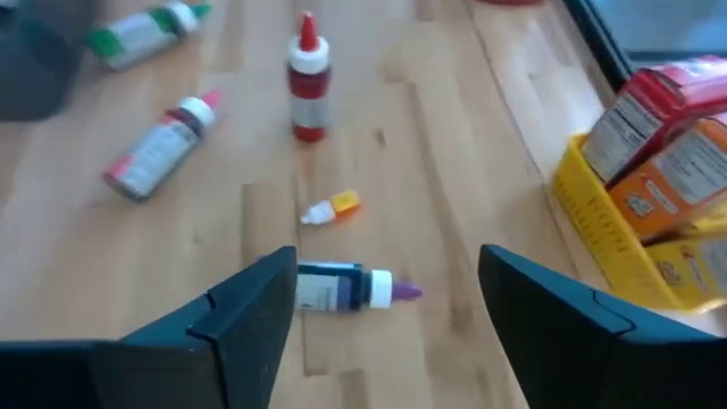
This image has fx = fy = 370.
would 11 inches of forward travel leave the gripper short of the white cap near (382, 278)
True or false? false
Vertical offset of the white cap near (382, 278) w.r.t. gripper axis, tool frame. 3.4 inches down
Measure how far the small red-capped bottle near (309, 63) is from the gripper's fingertips. about 7.8 inches
